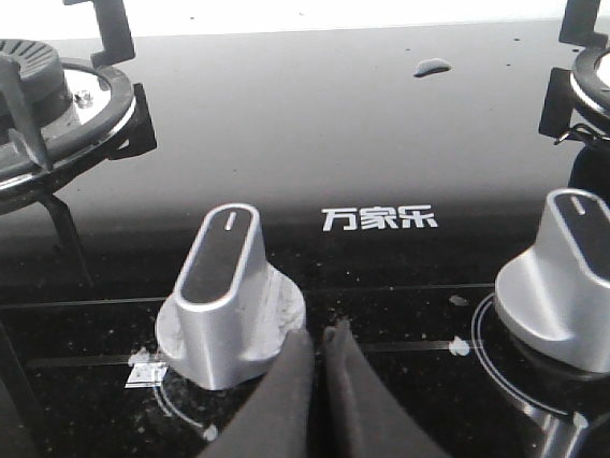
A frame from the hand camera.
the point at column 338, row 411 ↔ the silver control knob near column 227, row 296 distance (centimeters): 5.3
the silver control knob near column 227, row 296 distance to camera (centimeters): 12.9
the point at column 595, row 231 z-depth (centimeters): 14.2
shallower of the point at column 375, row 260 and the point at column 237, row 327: point at column 237, row 327
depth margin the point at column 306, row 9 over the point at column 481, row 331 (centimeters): 35.7
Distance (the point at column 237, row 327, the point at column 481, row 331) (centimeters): 8.2
